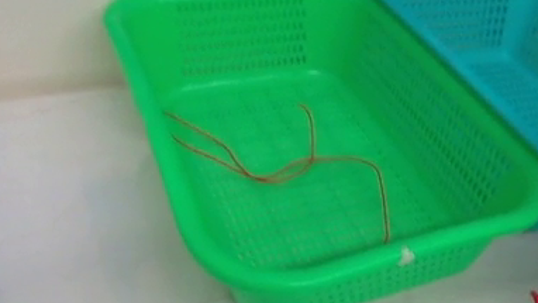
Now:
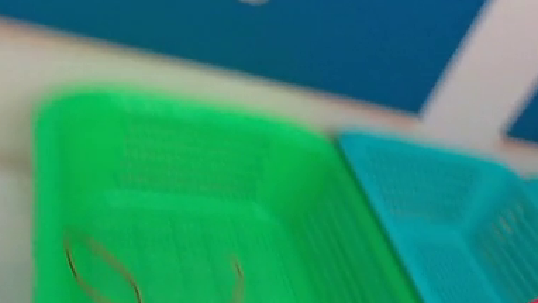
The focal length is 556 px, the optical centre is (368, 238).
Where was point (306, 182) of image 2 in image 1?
[346, 30]
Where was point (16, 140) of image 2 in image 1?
[97, 59]
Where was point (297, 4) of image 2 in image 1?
out of view
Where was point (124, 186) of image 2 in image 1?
[193, 75]
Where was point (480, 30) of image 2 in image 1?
out of view
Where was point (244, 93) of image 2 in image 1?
out of view
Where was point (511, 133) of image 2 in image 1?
out of view
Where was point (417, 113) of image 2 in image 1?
out of view
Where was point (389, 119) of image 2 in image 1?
out of view
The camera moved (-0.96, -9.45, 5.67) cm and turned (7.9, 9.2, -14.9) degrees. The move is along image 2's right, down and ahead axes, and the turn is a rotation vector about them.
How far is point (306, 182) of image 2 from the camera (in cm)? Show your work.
Same point in image 1: (346, 30)
Lens distortion: small
With the camera's turn undone = (346, 30) rotated by (-7.9, -9.2, 14.9) degrees = (302, 101)
Shift in y = 101 - 182 = -81 px
Pixels from centre = 101 - 238 = -137 px
Depth = (focal length * move down - pixels from centre * move ahead) / shift = (556 * (-9.45) - (-137) * 5.67) / (-81) = (-5254.2 - (-776.79)) / (-81) = -4477.41 / (-81) = 55.3 cm
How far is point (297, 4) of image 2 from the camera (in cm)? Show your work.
Same point in image 1: out of view, so can't triangulate
Estimated depth ≈ 46.6 cm
